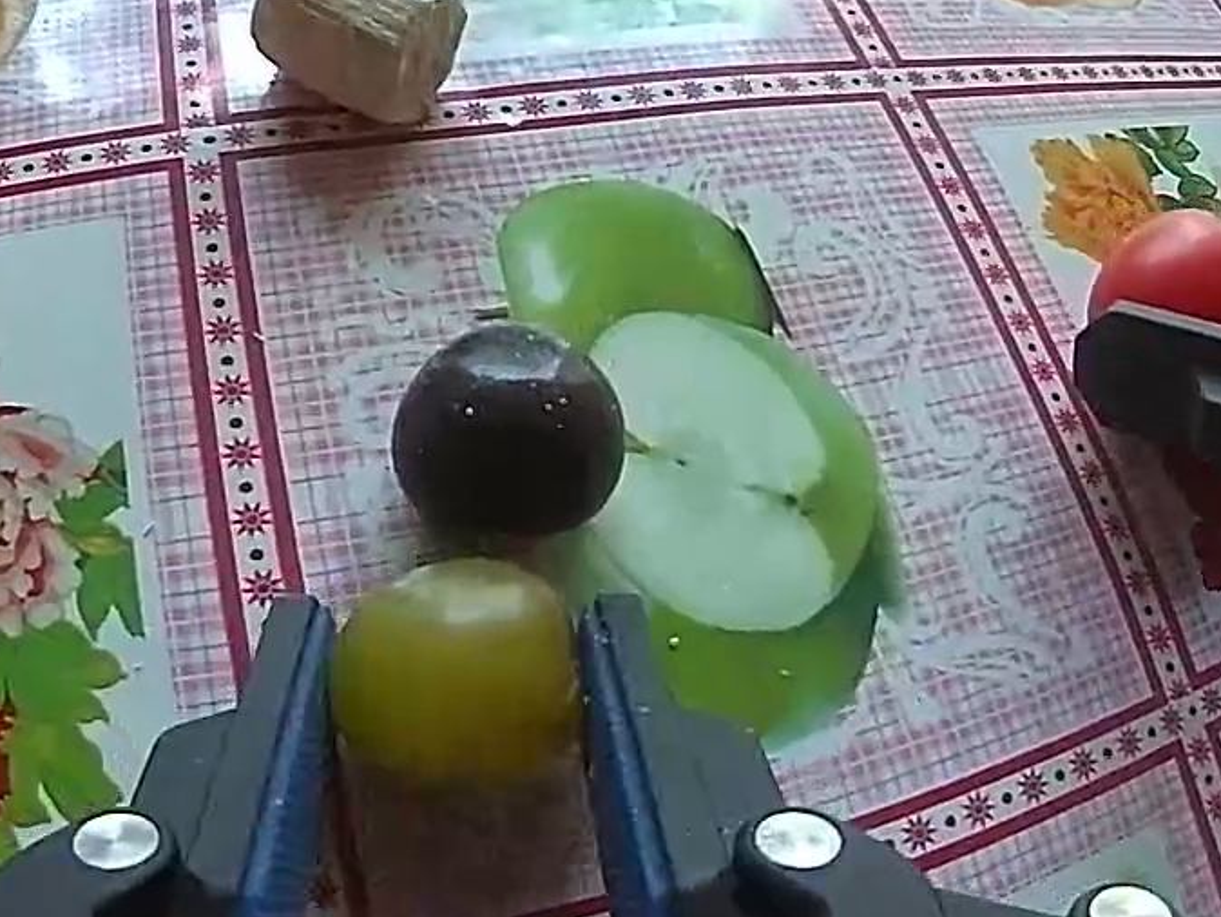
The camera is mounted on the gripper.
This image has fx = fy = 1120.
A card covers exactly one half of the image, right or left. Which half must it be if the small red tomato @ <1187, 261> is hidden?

right

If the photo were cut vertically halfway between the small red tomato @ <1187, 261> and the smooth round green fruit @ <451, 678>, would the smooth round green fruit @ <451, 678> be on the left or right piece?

left

